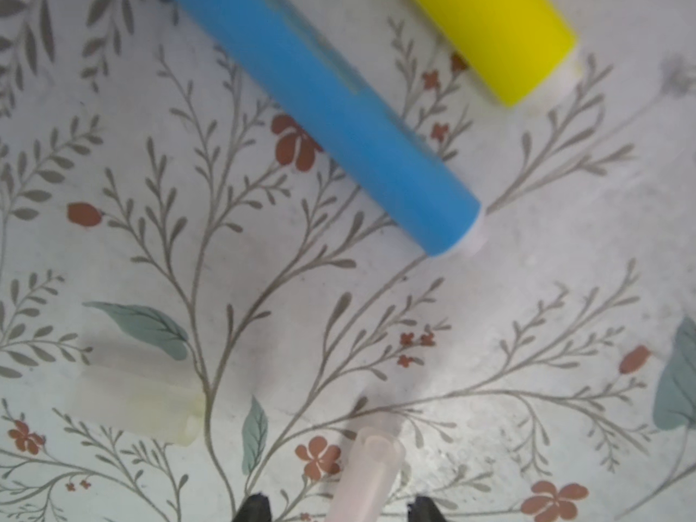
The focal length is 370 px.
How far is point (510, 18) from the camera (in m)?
0.07
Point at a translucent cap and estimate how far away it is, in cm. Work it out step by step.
Position in the image: (377, 452)
Endpoints: (338, 483), (384, 502)
Size in pixels = sqrt((384 - 338)**2 + (502 - 483)**2) = 50 px
Actual size ~ 1.6 cm
Distance from the camera = focal length * actual size / size in pixels = 370 * 1.6 / 50 = 11.8 cm
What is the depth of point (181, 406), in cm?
11.5
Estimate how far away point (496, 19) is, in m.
0.07
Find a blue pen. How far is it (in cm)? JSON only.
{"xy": [254, 22], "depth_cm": 7.0}
